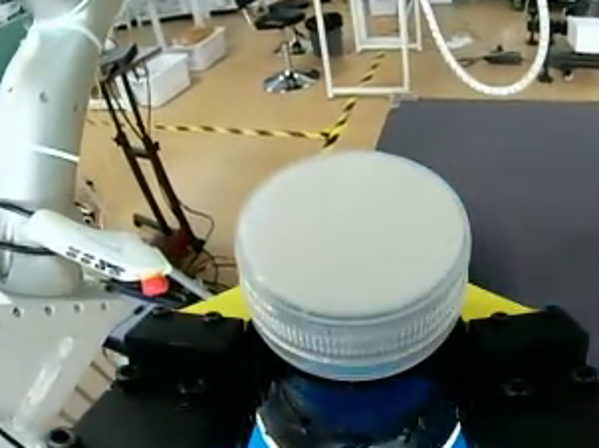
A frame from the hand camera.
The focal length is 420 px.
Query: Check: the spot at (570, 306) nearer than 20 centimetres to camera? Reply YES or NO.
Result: NO
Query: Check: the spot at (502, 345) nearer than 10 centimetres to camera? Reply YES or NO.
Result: YES
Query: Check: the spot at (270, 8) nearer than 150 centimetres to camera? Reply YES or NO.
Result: NO
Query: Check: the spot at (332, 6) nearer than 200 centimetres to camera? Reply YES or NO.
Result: NO
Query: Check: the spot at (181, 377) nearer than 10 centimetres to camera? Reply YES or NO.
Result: YES
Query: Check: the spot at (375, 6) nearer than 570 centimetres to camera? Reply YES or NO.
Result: YES
